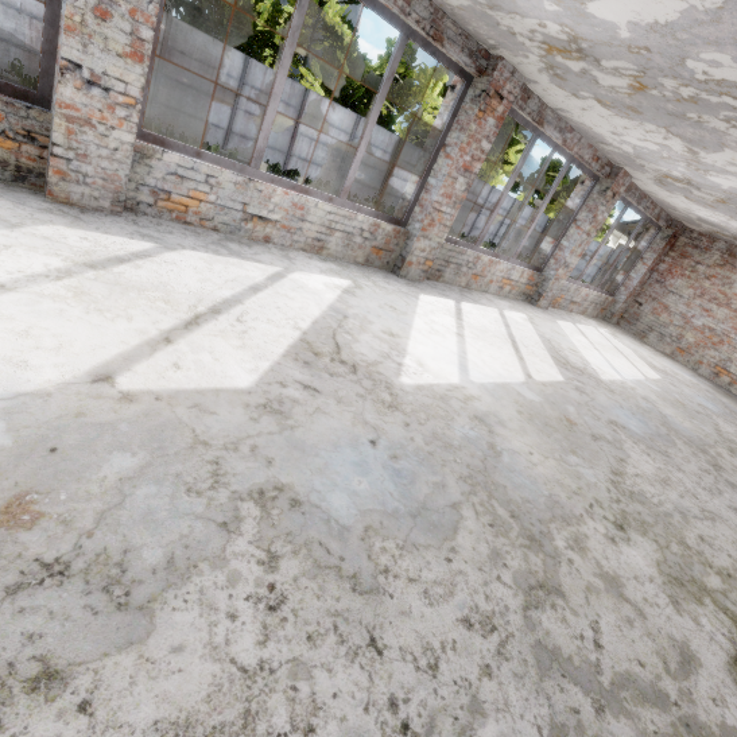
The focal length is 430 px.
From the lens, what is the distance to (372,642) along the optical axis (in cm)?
168

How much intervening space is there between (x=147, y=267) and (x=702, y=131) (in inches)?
239

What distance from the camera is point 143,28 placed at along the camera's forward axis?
3.45 metres

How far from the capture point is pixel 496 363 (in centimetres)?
517

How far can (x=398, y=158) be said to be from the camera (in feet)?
74.2

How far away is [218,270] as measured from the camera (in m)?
4.08

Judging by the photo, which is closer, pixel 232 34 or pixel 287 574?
pixel 287 574

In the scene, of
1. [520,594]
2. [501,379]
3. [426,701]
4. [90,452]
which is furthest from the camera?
[501,379]

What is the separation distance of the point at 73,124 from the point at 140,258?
127cm

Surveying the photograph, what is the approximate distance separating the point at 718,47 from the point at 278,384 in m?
4.09

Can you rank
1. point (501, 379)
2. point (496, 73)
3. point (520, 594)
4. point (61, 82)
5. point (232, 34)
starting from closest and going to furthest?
point (520, 594)
point (61, 82)
point (501, 379)
point (496, 73)
point (232, 34)

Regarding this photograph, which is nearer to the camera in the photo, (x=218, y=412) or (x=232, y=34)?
(x=218, y=412)

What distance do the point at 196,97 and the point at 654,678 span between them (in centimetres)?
2025

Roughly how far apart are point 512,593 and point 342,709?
3.55 ft

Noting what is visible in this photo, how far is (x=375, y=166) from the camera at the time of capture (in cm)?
2236

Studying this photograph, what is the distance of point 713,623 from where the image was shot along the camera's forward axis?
2.65 meters

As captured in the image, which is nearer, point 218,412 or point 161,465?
point 161,465

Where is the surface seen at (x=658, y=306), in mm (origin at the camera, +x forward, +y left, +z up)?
(12378, -8392, 1821)

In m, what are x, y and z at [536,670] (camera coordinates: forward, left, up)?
(1.88, -0.71, -1.27)

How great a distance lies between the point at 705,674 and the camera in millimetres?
2265

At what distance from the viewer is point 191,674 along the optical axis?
4.47 ft

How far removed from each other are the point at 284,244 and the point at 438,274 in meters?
3.09

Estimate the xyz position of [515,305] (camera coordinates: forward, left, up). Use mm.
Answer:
(8960, -3076, 1344)
